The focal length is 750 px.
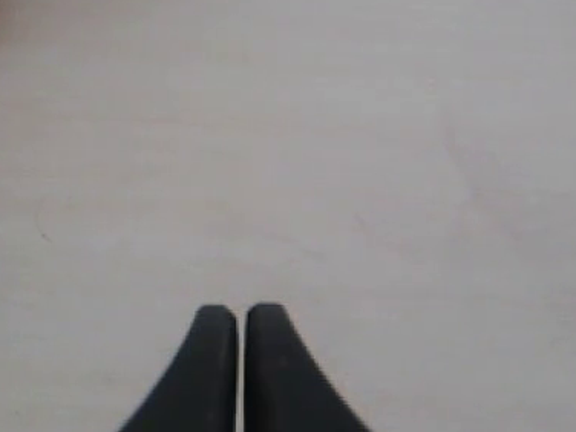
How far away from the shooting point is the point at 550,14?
61.5 cm

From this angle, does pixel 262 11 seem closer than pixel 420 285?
No

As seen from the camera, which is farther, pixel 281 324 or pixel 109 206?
pixel 109 206

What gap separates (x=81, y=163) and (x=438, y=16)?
0.325 meters

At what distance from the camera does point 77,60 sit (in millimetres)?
507

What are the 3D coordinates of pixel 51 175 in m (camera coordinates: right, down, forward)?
(-0.131, -0.022, 0.411)

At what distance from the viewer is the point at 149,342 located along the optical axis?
1.087ft

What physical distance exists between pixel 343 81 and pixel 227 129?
10.0cm

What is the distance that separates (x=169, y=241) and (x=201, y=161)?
69mm

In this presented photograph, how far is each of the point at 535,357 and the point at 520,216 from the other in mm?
96

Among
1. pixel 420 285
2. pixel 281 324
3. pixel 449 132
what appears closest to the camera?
pixel 281 324

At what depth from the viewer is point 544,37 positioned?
22.92 inches

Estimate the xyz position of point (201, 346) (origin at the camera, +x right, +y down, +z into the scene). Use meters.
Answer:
(-0.011, 0.017, 0.101)

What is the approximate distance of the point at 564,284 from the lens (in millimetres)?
379

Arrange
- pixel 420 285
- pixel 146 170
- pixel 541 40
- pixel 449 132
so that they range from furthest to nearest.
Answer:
1. pixel 541 40
2. pixel 449 132
3. pixel 146 170
4. pixel 420 285

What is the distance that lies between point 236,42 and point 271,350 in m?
0.468

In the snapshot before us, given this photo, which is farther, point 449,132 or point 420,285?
point 449,132

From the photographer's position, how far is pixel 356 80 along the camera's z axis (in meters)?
0.514

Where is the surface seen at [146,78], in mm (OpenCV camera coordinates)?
(-95, -92, 496)

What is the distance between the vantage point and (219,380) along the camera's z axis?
0.092 metres

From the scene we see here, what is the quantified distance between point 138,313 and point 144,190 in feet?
0.287

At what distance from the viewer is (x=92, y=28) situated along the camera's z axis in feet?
1.787

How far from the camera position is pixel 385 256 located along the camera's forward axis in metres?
0.384
